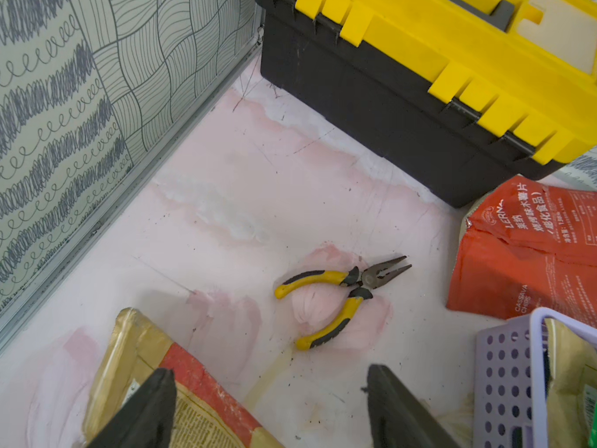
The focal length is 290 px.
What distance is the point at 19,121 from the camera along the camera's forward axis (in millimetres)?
204

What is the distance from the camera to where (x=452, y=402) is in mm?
313

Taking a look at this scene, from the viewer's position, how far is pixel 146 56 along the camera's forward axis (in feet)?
0.988

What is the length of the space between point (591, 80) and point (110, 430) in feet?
1.235

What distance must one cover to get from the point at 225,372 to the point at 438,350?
0.730 feet

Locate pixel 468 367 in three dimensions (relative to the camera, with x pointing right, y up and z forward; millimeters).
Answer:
(176, -140, 331)

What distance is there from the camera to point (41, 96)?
212mm

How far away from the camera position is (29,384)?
232 mm

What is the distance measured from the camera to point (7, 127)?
199 mm

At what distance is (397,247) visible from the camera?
0.368 metres

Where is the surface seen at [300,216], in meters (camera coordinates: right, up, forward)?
(0.001, 0.008, 0.354)

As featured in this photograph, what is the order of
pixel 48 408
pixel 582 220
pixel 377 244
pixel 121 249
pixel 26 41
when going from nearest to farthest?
pixel 26 41
pixel 48 408
pixel 121 249
pixel 377 244
pixel 582 220

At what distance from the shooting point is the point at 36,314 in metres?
0.251

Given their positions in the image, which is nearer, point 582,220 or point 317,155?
point 317,155

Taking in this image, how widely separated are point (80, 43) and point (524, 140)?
15.27 inches

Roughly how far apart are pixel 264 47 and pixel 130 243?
0.937 ft

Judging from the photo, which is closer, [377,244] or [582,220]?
[377,244]

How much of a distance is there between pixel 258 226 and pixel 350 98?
18.6cm

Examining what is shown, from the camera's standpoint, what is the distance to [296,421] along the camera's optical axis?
0.272 meters

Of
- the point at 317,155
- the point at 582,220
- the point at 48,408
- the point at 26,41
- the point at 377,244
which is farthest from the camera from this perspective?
the point at 582,220

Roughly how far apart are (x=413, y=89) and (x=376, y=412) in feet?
0.944

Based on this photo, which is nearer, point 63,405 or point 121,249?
point 63,405

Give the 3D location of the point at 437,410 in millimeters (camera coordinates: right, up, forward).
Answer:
(134, -170, 306)
